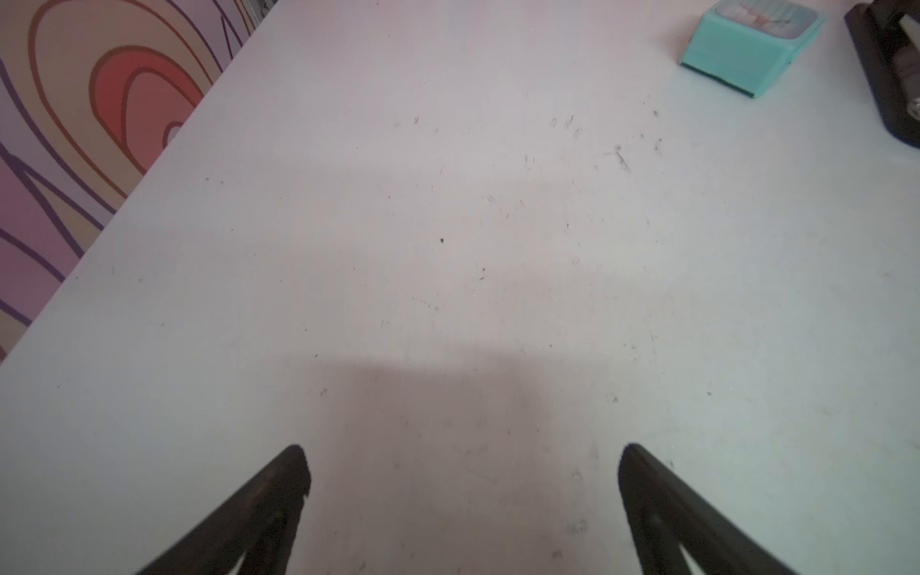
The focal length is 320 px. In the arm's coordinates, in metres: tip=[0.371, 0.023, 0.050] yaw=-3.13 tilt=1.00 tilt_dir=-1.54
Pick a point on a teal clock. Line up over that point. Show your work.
Teal clock: pixel (746, 49)
Where the gripper would land: (461, 474)
Error right in the picture ≈ 0.186 m
Error up in the picture ≈ 0.222 m
Picture right, in the arm's axes = (cos(yaw), sin(yaw)) = (cos(-3.13), sin(-3.13)) = (-1.000, -0.012)
Picture up, in the arm's axes = (-sin(yaw), cos(yaw)) = (0.012, -1.000)
Move = error right · picture right + error up · picture up = 0.186 · (-1.000, -0.012) + 0.222 · (0.012, -1.000) = (-0.183, -0.224) m
Target = tip + move = (0.371, 0.023) + (-0.183, -0.224) = (0.188, -0.201) m
Distance to move = √((-0.183)² + (-0.224)²) = 0.289 m
Lined up to begin with (within 0.02 m)? 0.289 ≥ 0.02, so no
